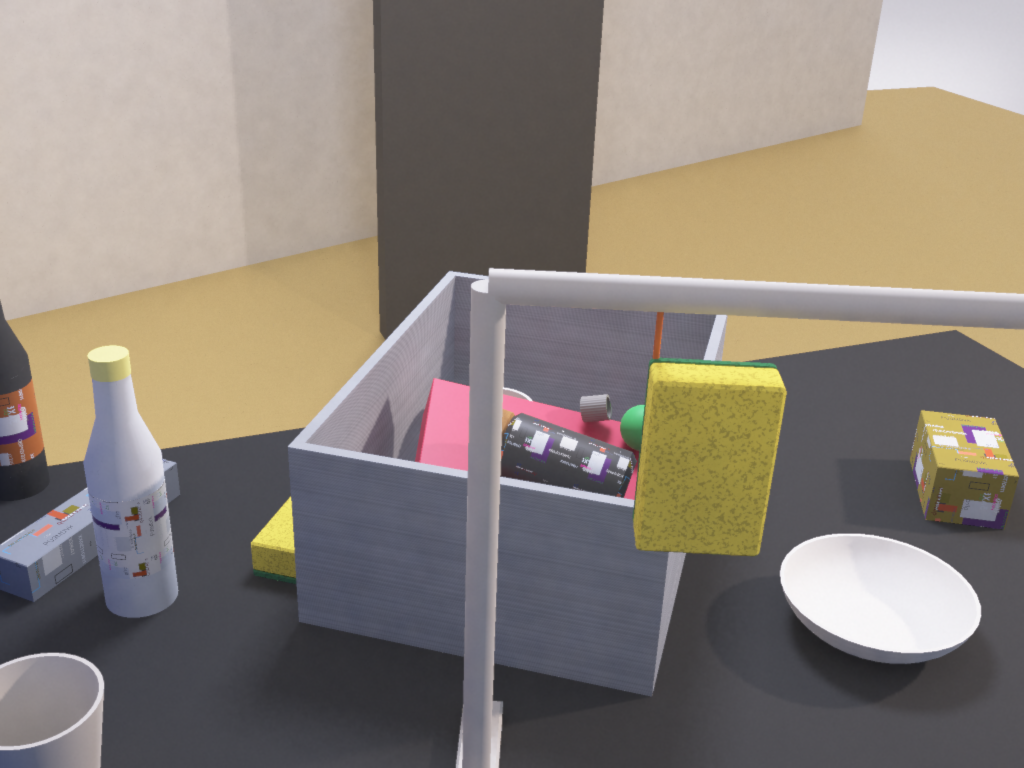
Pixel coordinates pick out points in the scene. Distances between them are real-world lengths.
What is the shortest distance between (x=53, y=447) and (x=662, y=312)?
232.7 centimetres

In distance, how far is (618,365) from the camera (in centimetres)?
120.2

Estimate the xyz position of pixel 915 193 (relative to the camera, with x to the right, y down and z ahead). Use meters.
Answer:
(1.688, -0.797, 4.714)

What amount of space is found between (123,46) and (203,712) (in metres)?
2.77

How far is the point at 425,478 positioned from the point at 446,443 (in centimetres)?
14.1

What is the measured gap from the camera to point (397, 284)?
3.15m

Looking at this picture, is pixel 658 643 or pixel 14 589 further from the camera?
pixel 14 589

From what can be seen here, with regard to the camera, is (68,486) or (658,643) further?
(68,486)

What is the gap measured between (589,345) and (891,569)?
0.38 metres

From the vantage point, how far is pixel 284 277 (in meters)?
3.63

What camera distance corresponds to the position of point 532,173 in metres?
3.15

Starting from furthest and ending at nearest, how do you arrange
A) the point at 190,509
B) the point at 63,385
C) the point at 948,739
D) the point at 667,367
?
the point at 63,385 → the point at 190,509 → the point at 948,739 → the point at 667,367

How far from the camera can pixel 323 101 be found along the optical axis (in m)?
3.68

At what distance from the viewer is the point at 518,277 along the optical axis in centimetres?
61.1

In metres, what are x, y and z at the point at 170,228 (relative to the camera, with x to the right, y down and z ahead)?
(-1.058, -0.482, 3.490)

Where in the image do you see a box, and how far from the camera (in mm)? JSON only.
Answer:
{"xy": [963, 470], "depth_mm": 1091}

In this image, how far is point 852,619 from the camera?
0.97 meters

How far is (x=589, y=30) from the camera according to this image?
302.8 centimetres

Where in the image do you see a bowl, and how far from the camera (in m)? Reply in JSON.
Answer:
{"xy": [879, 598], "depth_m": 0.999}
